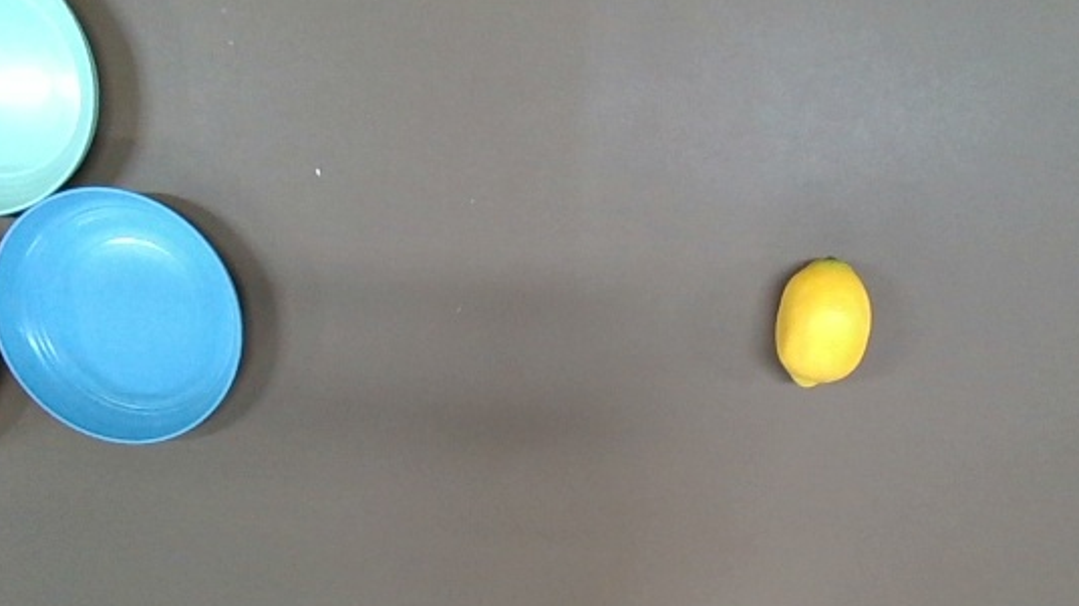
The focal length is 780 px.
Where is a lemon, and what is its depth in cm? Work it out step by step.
Position in the image: (826, 309)
Endpoints: (823, 258), (823, 381)
Size in pixels = 381 − 258 = 123 px
True size ≈ 8.5 cm
Depth = focal length × true size ÷ size in pixels = 780 × 8.5 ÷ 123 = 53.9 cm
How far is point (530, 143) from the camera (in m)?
0.56
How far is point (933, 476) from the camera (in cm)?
59.8
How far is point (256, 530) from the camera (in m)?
0.65
